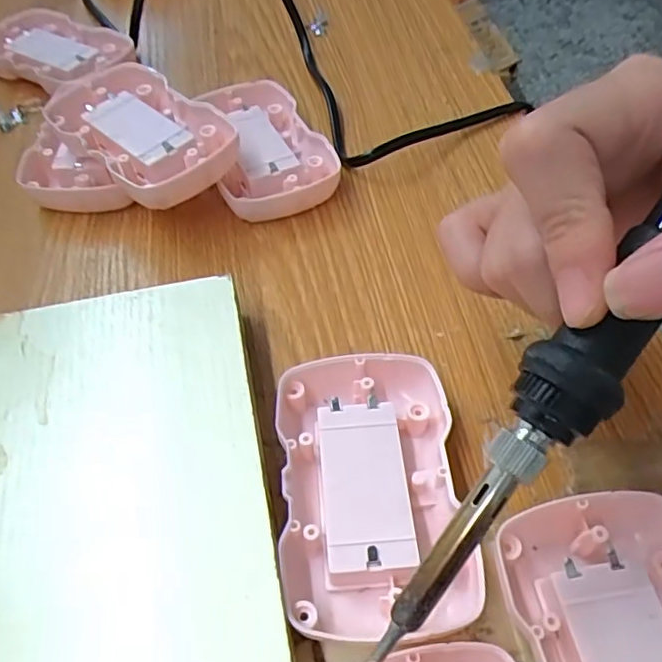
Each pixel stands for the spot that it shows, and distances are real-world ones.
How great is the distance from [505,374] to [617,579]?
8.1 centimetres

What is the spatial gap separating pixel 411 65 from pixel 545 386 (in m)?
0.273

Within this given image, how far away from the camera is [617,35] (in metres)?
2.034

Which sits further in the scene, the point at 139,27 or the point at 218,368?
the point at 139,27

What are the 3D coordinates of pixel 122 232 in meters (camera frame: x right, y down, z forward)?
(-0.094, -0.044, 0.270)

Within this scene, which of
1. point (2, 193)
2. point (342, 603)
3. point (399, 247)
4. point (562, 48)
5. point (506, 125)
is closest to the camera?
point (342, 603)

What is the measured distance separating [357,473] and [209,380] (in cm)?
5.7

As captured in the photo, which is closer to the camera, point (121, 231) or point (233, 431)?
point (233, 431)

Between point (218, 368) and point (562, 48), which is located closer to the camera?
point (218, 368)

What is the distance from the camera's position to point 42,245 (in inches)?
10.45

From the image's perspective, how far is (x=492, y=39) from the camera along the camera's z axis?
55.27 inches

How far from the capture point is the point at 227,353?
202 mm

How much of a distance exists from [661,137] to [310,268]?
0.144m

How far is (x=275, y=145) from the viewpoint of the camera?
285mm

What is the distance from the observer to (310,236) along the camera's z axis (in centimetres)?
26.6

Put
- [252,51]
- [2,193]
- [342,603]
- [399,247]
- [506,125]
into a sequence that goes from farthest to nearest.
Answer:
[252,51], [506,125], [2,193], [399,247], [342,603]

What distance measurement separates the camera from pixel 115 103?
0.896ft

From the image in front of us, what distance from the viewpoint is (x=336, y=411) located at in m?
0.192

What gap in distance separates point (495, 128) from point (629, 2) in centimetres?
232.1

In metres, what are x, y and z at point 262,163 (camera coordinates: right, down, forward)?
(-0.031, -0.076, 0.273)

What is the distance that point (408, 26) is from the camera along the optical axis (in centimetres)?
37.5

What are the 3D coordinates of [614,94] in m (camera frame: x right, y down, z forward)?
(0.061, -0.051, 0.132)

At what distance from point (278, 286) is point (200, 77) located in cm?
18.1
